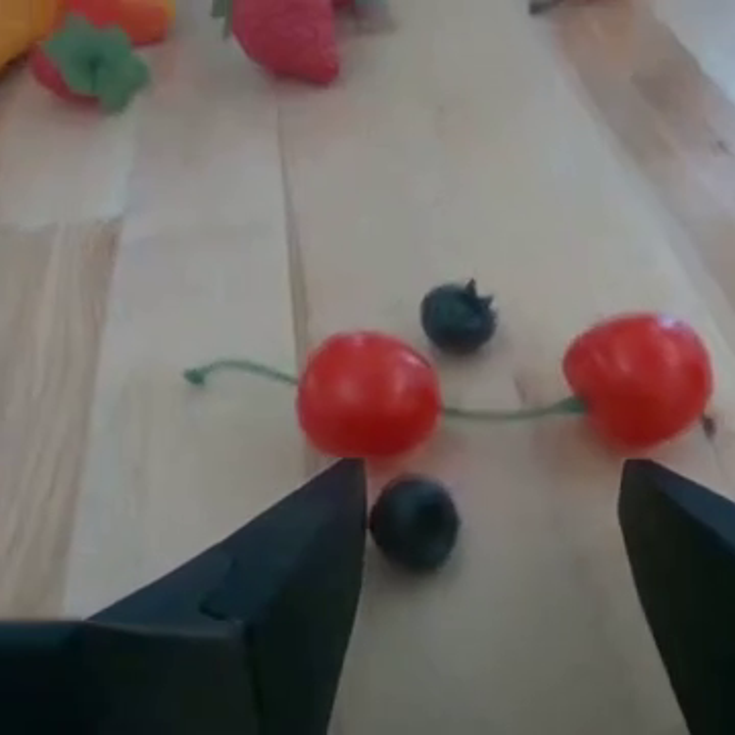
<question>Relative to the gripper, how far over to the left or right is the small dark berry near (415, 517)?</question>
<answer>Left: 1.5 cm.</answer>
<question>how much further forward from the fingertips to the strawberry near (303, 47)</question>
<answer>12.5 cm.</answer>
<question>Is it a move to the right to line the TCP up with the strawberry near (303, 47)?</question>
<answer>No.</answer>
